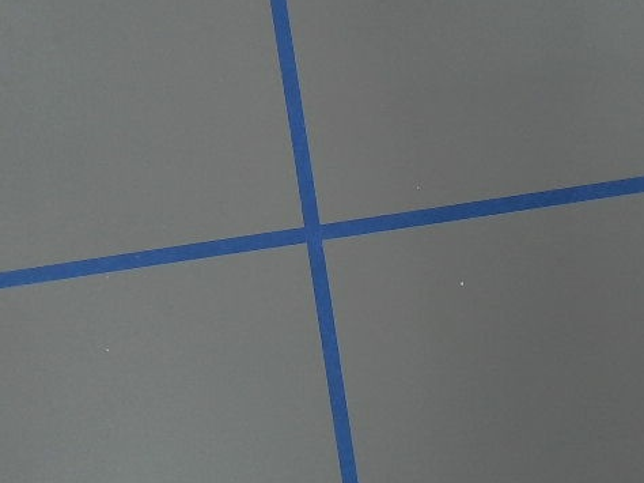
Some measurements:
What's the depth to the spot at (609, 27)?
15.4 in
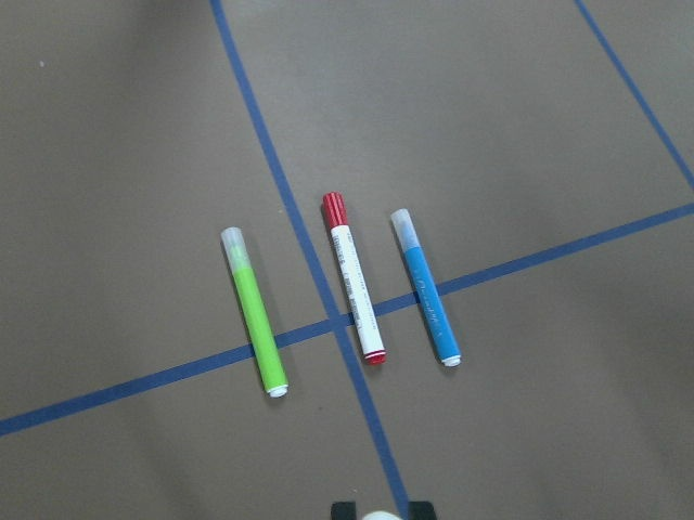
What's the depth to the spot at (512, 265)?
17.2 in
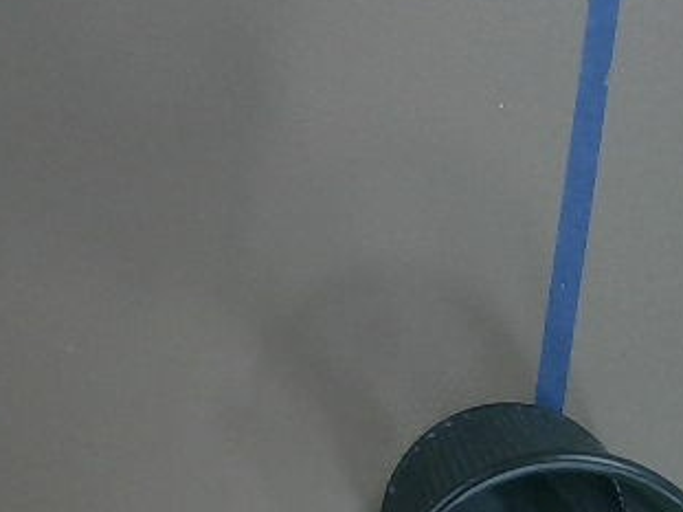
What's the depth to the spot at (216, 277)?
13.1 in
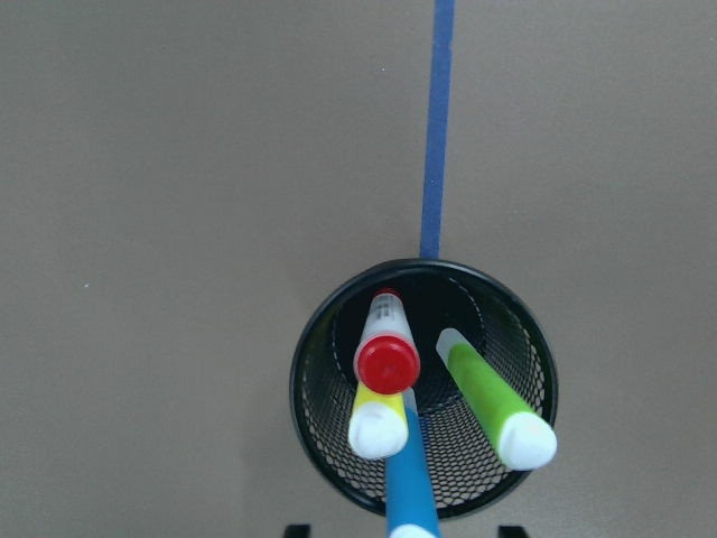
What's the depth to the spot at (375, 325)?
5.6 in
